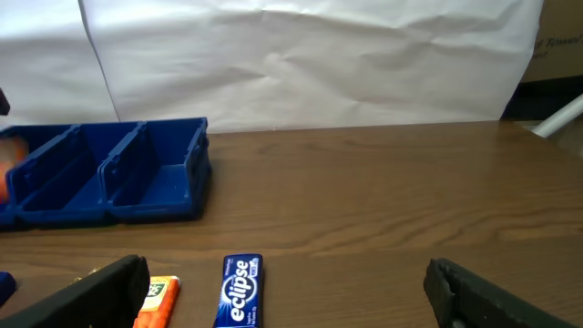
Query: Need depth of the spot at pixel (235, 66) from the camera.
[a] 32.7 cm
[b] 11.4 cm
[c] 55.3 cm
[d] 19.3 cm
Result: c
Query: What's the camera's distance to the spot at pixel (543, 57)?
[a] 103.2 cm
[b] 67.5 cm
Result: b
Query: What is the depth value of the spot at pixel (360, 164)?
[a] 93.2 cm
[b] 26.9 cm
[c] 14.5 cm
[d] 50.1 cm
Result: d
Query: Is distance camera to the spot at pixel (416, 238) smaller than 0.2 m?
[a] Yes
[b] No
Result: b
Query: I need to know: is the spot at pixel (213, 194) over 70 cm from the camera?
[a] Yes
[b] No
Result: b
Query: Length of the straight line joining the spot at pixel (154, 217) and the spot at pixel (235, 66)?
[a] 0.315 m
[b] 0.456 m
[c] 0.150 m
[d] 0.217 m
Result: a
